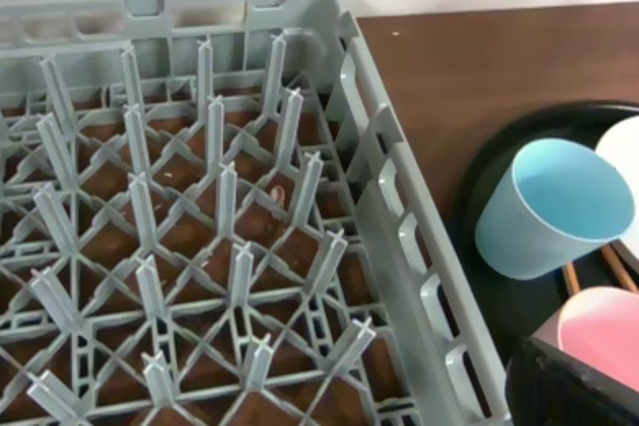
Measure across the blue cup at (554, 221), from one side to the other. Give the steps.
Actual size ≈ 7.5 cm
Opposite edges: (520, 152), (573, 259)
Size in pixels = √((573 − 520)² + (259 − 152)²) = 119 px
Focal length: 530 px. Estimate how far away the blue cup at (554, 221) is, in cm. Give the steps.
Distance = focal length × actual size ÷ size in pixels = 530 × 7.5 ÷ 119 = 33.4 cm
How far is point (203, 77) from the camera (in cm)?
43.8
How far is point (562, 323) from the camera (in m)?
0.284
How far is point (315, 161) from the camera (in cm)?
32.9
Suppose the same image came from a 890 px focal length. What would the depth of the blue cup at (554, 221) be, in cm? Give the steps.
Distance = focal length × actual size ÷ size in pixels = 890 × 7.5 ÷ 119 = 56.1 cm
